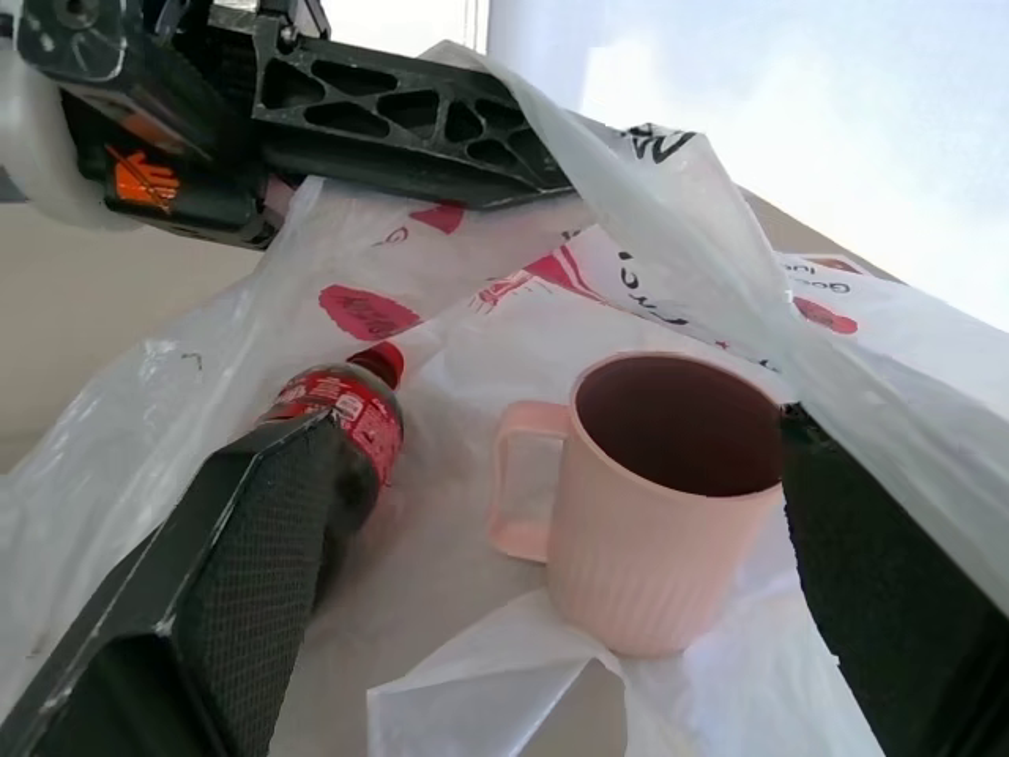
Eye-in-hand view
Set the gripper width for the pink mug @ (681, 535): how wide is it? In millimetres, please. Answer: 91 millimetres
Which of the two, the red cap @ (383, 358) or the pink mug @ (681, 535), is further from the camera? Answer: the red cap
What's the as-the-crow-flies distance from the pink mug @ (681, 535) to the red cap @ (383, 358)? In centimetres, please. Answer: 18.7 centimetres
